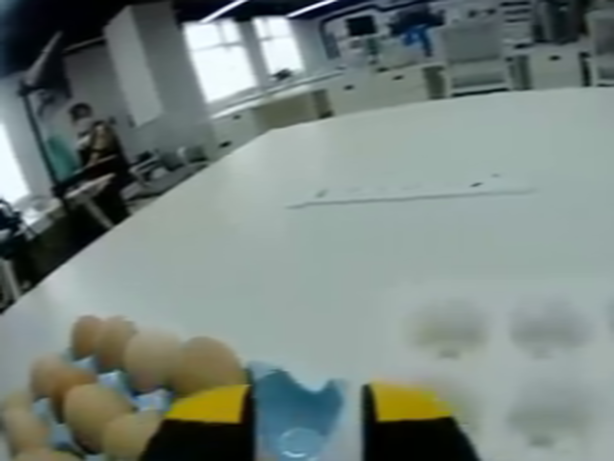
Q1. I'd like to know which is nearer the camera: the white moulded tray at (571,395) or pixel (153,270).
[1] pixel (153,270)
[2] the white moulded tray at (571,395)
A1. [2] the white moulded tray at (571,395)

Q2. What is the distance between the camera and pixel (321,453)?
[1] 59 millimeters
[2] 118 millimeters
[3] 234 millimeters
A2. [2] 118 millimeters

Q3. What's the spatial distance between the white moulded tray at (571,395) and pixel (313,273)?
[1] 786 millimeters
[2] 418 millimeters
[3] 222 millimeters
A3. [3] 222 millimeters

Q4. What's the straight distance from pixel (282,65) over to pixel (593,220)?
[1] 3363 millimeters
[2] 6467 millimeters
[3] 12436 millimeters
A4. [2] 6467 millimeters

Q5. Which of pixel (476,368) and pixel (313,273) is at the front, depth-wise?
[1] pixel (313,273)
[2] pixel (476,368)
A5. [2] pixel (476,368)

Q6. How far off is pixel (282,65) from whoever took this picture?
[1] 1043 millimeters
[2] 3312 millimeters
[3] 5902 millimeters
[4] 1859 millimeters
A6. [3] 5902 millimeters

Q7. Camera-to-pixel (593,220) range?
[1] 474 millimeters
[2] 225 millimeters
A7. [2] 225 millimeters

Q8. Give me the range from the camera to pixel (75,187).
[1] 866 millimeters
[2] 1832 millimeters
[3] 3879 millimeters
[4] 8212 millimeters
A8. [2] 1832 millimeters

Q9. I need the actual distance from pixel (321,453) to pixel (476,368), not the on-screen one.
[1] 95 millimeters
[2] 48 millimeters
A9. [1] 95 millimeters

